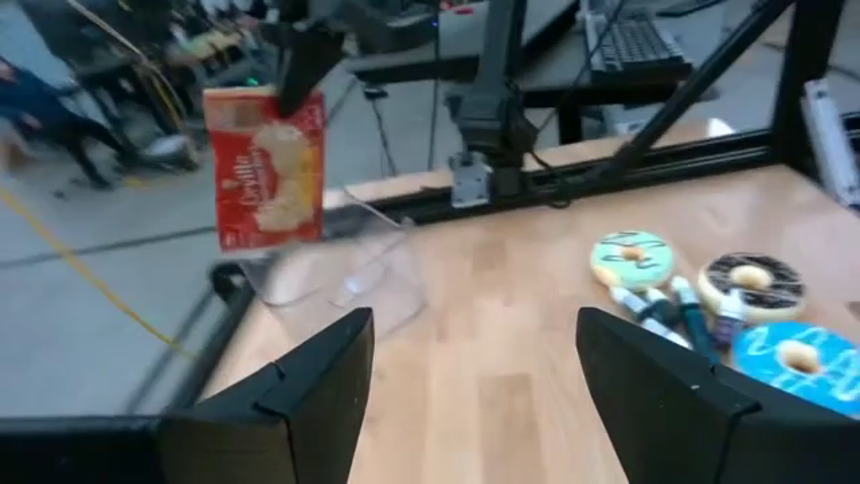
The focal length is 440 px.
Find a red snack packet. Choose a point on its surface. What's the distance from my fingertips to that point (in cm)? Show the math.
Where the fingertips would meet: at (473, 323), depth ≈ 11.0 cm
Red snack packet: at (269, 170), depth ≈ 40.7 cm
Forward = object depth - fingertip depth = 40.7 - 11.0 = 29.7 cm
Right of the fingertips ≈ -16.4 cm
Down from the fingertips ≈ -9.1 cm
Straight-line distance = √(forward² + right² + down²) = √(29.7² + (-16.4)² + (-9.1)²) = 35.1 cm
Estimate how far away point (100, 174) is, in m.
4.29
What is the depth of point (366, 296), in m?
0.49
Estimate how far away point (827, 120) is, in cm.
50.1
